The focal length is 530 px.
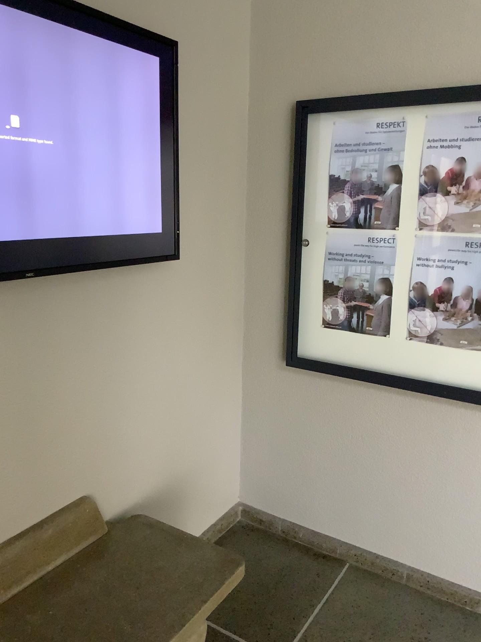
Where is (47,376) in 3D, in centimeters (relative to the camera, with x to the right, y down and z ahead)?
(-59, 19, 164)

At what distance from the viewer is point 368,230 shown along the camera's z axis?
84.8 inches

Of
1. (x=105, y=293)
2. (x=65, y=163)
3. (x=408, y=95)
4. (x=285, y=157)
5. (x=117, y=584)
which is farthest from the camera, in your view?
(x=285, y=157)

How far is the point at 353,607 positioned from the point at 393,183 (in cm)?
169

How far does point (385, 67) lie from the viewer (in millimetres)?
2002

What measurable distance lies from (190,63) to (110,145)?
59 cm

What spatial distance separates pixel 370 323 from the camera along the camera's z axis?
2.22 meters

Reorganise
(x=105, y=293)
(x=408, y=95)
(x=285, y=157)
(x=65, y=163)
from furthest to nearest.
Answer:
(x=285, y=157)
(x=408, y=95)
(x=105, y=293)
(x=65, y=163)

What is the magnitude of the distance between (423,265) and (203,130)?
1.01 m

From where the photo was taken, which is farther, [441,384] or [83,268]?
[441,384]

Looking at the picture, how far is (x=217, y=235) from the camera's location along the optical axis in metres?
2.32

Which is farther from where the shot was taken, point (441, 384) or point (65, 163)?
point (441, 384)

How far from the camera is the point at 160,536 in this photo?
1.83 metres

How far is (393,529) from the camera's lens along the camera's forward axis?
91.3 inches

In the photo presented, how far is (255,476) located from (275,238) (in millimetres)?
1199

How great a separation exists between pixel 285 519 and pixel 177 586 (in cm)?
111

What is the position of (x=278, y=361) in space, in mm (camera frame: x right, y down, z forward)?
(180, 221, 2492)

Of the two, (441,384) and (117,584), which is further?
(441,384)

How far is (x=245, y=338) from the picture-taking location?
8.47 feet

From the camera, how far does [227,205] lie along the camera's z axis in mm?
2359

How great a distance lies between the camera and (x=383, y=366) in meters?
2.23

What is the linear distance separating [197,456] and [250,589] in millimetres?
585

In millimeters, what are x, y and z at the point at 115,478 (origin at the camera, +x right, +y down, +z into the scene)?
(-458, 608, 1965)
